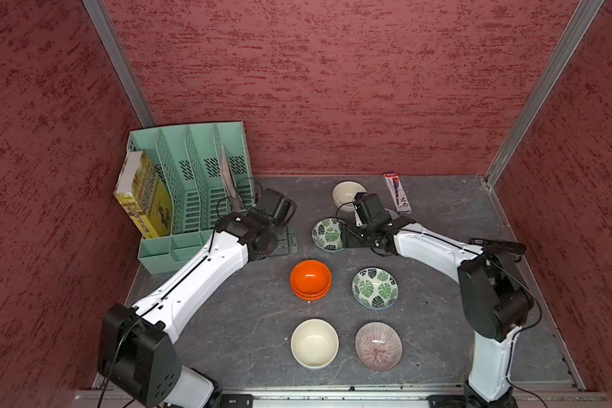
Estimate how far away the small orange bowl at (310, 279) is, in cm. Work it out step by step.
True size: about 11.2 cm
Opposite edges: (290, 279), (330, 279)
Apparent size = 330 - 290 = 40 px
Focal length: about 330 px
Depth = focal length * true size / apparent size = 330 * 11.2 / 40 = 92.4 cm
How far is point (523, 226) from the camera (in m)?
1.09
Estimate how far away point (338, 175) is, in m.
1.26
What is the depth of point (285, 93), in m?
1.00
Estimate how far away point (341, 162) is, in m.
1.23
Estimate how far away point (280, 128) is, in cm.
110.6
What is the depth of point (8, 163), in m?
0.60
